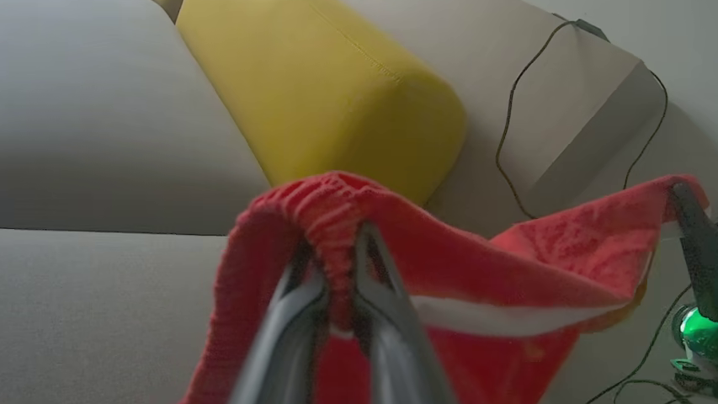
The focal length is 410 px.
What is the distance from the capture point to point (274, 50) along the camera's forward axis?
0.992 m

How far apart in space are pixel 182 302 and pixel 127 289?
57mm

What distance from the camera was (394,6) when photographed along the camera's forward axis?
3.918 feet

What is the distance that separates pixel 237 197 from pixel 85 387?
0.426 metres

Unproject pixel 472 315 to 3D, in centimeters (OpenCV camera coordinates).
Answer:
(3.8, 3.8, 14.4)

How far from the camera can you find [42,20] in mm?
728

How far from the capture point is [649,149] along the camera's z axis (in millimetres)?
885

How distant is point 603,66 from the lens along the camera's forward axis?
813 millimetres

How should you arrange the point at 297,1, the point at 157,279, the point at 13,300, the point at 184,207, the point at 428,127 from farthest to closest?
the point at 297,1 → the point at 428,127 → the point at 184,207 → the point at 157,279 → the point at 13,300

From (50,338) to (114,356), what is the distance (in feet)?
0.176

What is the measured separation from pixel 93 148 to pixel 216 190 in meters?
0.200

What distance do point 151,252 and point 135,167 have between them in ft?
0.665

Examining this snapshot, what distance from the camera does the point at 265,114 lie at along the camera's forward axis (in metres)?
0.977

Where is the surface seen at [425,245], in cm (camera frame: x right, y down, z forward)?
(1.9, 1.2, 12.2)

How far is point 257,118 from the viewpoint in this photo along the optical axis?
3.254 ft

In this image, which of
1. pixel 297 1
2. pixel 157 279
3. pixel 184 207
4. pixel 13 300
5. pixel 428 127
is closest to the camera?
pixel 13 300

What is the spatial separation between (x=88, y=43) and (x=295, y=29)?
18.03 inches

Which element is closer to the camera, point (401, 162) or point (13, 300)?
point (13, 300)

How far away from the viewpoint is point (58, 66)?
25.43 inches

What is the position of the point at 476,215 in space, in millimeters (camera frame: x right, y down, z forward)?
(264, 27, 953)

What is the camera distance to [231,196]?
0.717 metres

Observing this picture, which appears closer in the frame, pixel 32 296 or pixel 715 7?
pixel 32 296
